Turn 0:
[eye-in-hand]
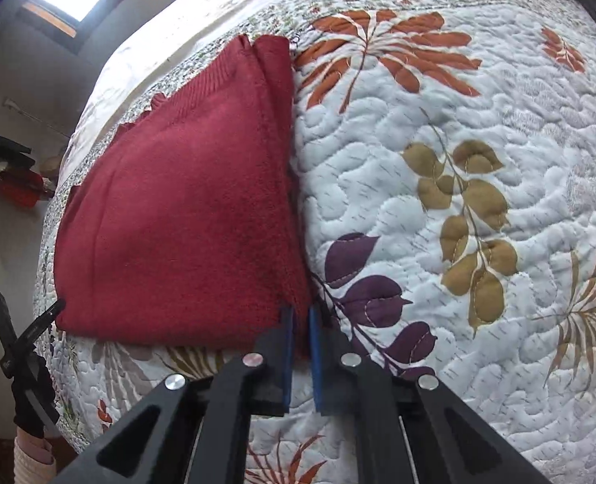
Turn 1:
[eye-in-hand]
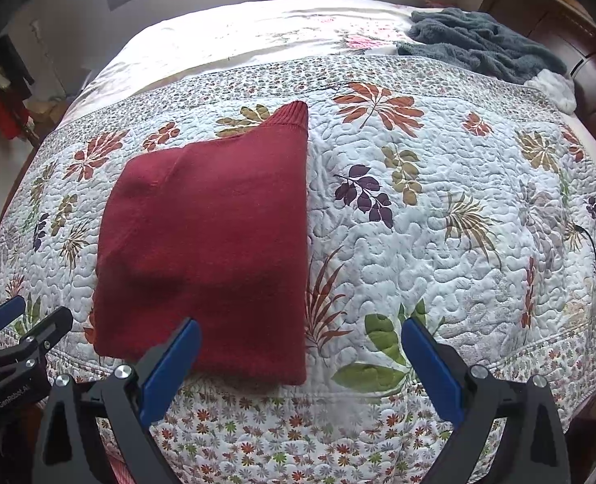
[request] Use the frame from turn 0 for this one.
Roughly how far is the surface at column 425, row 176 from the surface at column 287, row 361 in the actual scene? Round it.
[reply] 4 in
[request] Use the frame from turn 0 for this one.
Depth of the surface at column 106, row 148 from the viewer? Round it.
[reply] 12 in
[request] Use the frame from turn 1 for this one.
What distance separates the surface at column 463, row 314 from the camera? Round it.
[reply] 9 in
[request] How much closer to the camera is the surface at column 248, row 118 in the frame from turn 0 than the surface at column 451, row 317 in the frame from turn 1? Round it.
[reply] 3 in
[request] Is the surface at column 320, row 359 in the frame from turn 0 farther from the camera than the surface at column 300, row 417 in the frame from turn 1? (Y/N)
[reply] N
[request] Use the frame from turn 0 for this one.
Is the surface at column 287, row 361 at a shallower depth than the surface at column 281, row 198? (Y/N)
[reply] Y
